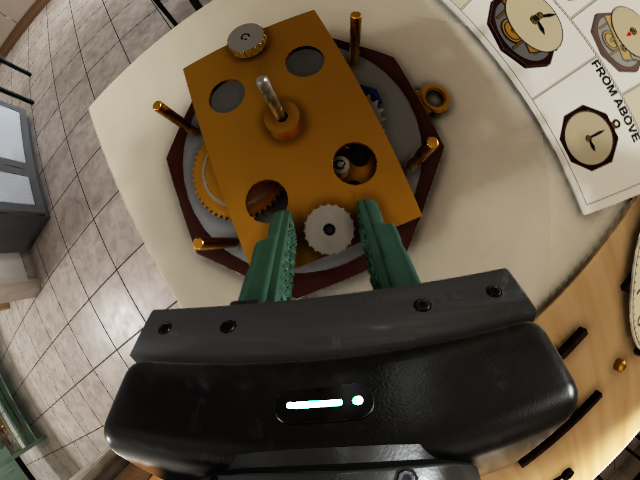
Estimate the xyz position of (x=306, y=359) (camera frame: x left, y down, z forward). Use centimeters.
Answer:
(0.3, 2.7, 6.3)

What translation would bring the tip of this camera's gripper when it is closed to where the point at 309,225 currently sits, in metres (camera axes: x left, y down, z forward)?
(0.009, 0.003, -0.001)

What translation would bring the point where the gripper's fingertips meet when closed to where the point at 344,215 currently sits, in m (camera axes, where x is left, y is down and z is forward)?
(-0.010, -0.003, -0.002)

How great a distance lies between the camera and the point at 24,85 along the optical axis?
1.234 meters

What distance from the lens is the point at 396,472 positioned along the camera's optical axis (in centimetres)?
3.2

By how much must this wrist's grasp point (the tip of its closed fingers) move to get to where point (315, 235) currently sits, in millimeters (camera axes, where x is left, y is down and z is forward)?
(6, 8, -1)

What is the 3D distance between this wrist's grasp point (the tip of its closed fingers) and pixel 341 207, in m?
0.020

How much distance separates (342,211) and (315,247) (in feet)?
0.081

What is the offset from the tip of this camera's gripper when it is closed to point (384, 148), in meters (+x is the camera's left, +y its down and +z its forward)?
(-0.037, -0.047, 0.012)

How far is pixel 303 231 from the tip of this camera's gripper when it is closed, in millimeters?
22

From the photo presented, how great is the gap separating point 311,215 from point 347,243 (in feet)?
0.083

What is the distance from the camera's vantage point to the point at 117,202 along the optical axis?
113.5cm

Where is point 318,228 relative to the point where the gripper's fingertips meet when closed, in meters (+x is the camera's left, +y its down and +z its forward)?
(0.004, 0.004, -0.001)

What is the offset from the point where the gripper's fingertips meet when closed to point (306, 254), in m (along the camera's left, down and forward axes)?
(0.011, 0.020, 0.016)

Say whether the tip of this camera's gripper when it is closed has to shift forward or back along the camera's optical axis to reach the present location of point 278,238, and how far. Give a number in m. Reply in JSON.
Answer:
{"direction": "back", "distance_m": 0.029}

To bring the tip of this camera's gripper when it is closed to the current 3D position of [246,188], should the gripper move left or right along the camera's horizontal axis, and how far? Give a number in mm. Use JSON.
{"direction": "left", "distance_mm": 50}

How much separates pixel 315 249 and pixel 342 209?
0.027 meters

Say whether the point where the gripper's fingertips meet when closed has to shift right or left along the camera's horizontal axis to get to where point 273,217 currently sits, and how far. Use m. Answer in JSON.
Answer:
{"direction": "left", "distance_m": 0.028}

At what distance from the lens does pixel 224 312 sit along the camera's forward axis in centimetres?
7.8

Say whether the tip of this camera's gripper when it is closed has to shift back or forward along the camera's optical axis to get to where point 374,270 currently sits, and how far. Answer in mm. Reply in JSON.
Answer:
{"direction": "back", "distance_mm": 57}
